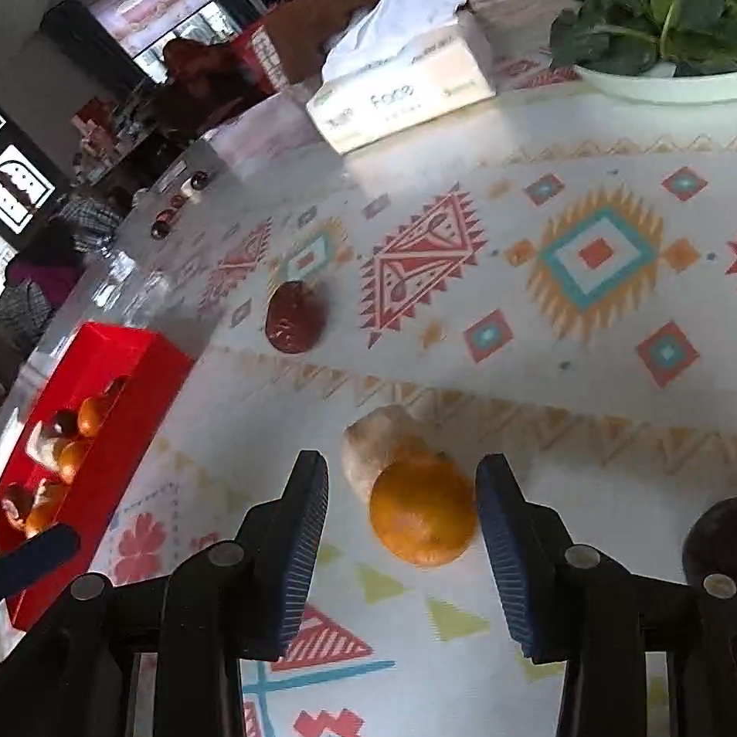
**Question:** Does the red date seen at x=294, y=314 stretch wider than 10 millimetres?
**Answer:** Yes.

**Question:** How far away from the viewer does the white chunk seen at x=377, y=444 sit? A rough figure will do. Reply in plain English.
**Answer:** Depth: 145 millimetres.

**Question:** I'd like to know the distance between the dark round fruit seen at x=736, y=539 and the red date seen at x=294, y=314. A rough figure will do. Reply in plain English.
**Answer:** ~204 millimetres

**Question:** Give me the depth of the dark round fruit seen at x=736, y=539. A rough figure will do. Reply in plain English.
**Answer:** That's 80 millimetres.

